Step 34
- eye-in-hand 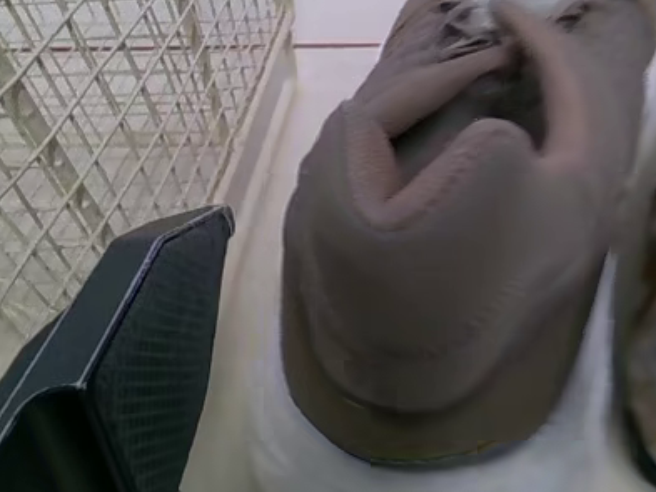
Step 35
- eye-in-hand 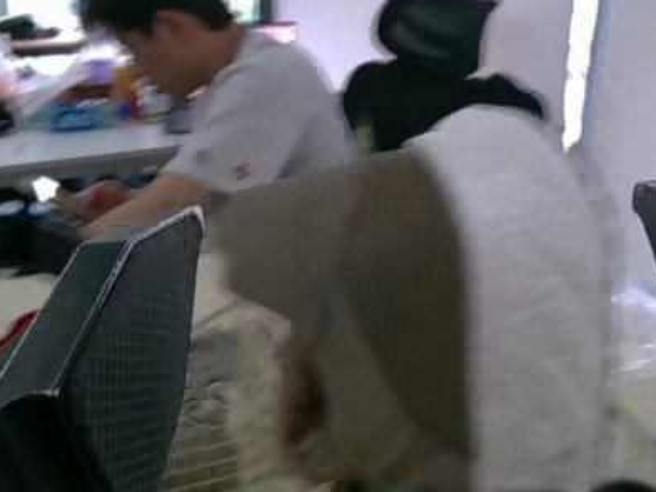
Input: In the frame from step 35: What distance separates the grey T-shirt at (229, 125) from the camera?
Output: Its depth is about 904mm.
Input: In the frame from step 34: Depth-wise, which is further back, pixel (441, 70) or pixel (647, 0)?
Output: Probably pixel (647, 0).
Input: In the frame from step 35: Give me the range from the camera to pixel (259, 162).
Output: About 906mm from the camera.
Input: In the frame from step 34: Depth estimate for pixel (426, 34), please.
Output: 151mm or so.
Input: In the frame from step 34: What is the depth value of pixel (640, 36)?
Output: Maybe 163mm.
